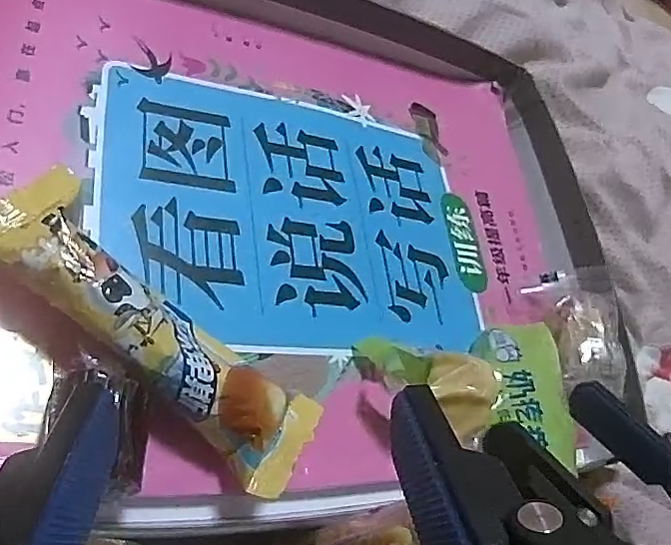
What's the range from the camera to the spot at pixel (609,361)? 26.5 cm
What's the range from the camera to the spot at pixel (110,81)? 21.8 cm
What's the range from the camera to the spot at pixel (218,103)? 24.3 cm
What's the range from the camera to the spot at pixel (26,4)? 20.6 cm
